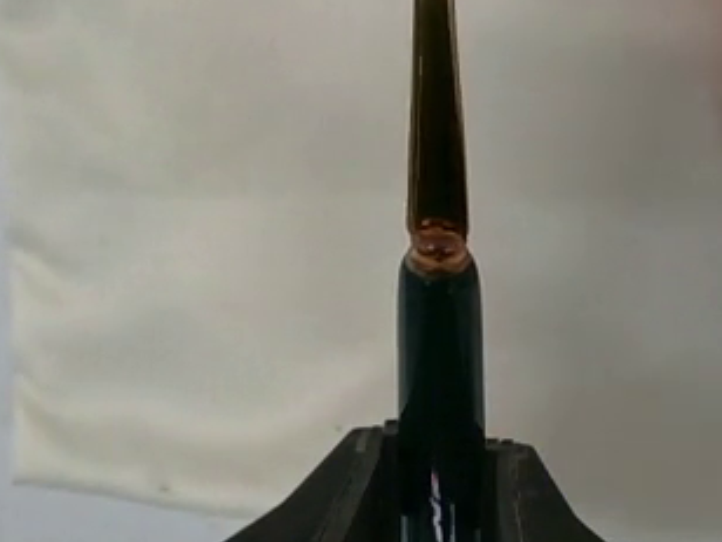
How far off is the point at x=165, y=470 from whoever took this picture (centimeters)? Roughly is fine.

Close to 24 cm.

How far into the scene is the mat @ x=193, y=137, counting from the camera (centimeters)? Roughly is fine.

Looks like 20 cm.

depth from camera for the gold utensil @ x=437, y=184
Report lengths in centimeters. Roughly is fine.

I'd estimate 13 cm.

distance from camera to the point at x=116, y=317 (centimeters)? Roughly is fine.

Roughly 22 cm from the viewpoint.

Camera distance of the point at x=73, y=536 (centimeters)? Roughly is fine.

That's 25 cm.

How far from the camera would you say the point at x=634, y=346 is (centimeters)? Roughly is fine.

Looks like 20 cm.

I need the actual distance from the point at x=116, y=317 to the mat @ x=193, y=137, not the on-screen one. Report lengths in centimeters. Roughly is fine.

5 cm or so.

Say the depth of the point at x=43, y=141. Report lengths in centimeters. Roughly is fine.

Estimated at 21 cm.

